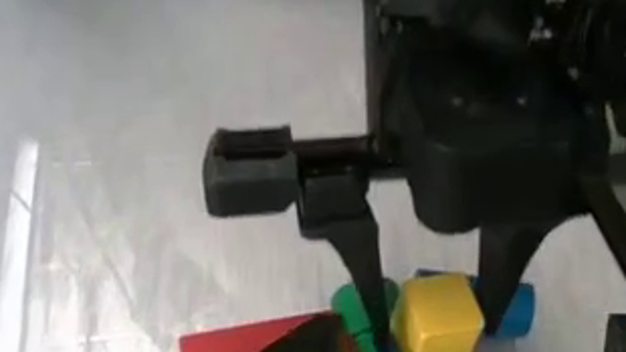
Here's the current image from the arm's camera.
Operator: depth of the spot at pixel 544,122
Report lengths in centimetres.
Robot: 18.7 cm.
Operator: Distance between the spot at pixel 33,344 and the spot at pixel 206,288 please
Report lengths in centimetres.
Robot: 8.4 cm.
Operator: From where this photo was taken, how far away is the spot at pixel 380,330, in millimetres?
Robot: 283 mm.
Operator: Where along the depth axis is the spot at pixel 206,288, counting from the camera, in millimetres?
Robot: 348 mm.
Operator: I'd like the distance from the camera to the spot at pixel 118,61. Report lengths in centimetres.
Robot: 47.6 cm.
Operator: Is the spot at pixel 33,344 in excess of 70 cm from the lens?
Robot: No.
